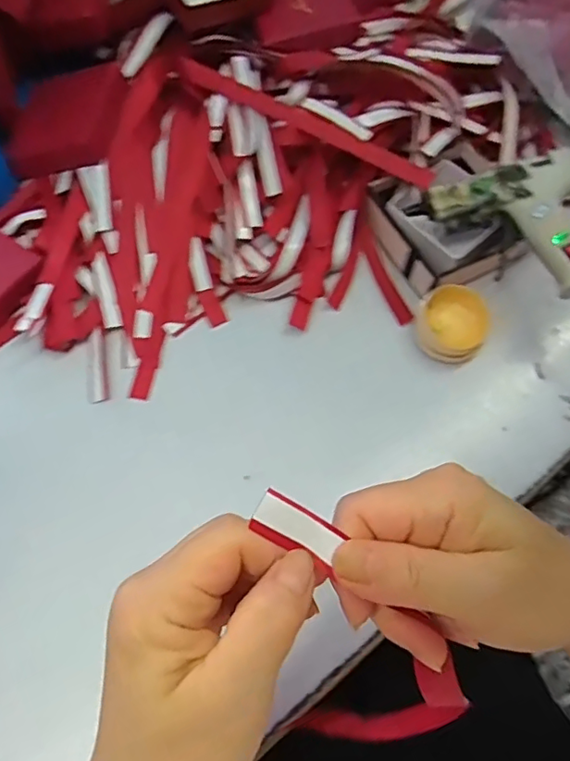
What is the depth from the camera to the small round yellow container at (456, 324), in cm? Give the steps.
Edges: (451, 284), (451, 364)
Actual span across the line of sight ≈ 6.0 cm
Span in the image = 364 - 284 = 80 px
Focal length ≈ 560 px
Depth = focal length · actual span / span in the image = 560 · 6.0 / 80 = 42.0 cm
